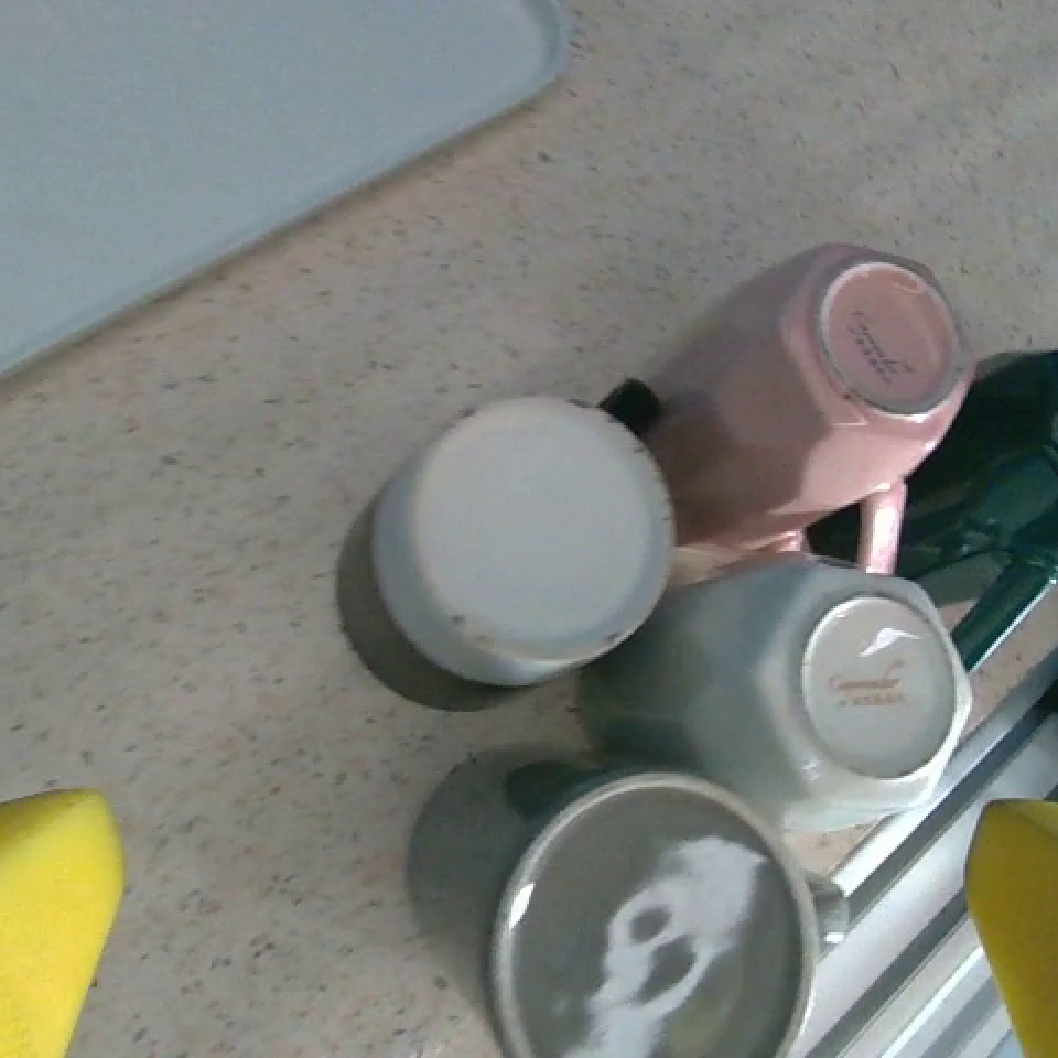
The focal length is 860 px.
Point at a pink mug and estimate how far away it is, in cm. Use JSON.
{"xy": [810, 391], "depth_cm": 22.6}
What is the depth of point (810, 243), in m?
0.371
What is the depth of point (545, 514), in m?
0.207
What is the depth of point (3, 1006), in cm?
7.6
